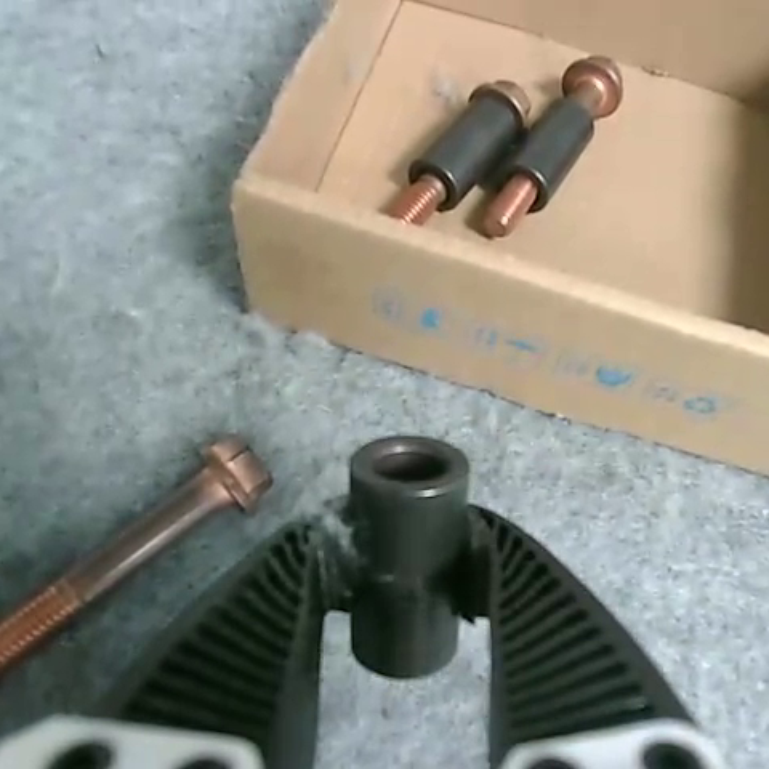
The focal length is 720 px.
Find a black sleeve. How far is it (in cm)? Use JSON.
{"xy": [407, 537], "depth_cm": 10.8}
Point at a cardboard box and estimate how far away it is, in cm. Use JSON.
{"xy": [555, 367], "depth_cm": 17.2}
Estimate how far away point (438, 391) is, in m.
0.190
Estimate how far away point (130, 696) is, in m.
0.078
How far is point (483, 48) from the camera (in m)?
0.253
